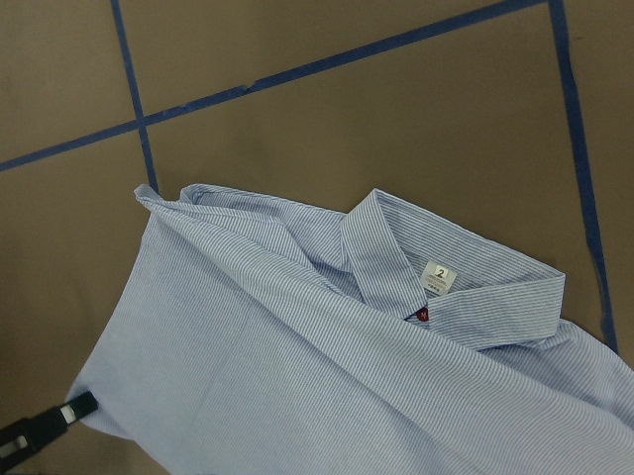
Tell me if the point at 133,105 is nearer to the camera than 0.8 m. yes
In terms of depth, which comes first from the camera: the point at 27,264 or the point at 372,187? the point at 372,187
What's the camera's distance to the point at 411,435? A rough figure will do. 0.37 m
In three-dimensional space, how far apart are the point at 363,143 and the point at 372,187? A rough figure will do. 0.04 m
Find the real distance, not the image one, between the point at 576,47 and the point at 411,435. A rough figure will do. 0.33 m
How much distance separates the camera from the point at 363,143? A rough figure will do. 0.40 m
